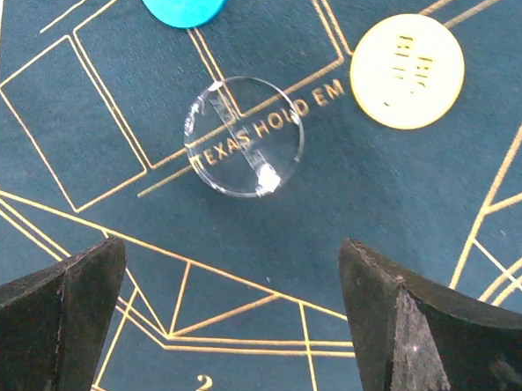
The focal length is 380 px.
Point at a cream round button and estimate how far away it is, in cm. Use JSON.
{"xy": [408, 57], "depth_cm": 17.5}
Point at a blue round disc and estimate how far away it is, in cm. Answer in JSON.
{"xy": [184, 6], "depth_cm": 18.9}
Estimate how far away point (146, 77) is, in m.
0.211
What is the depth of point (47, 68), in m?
0.221
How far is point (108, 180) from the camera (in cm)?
23.3
